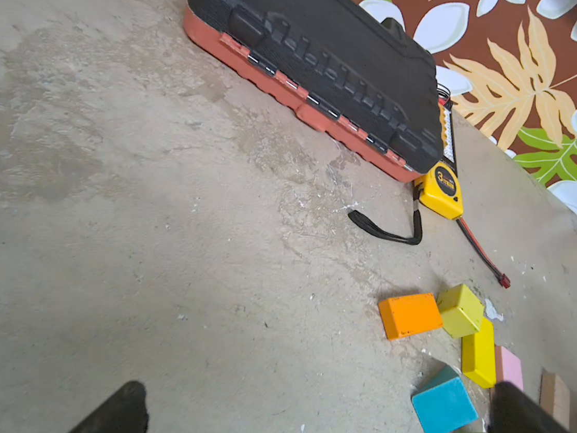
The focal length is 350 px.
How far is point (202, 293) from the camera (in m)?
0.213
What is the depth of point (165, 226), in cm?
21.8
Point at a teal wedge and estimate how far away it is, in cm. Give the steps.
Location: (445, 404)
Edges: (416, 413), (466, 390)
Apparent size = √((466 − 416)² + (413 − 390)²) = 55 px
True size ≈ 4.0 cm
Depth = focal length × true size / apparent size = 350 × 4.0 / 55 = 25.5 cm
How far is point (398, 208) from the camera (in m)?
0.364
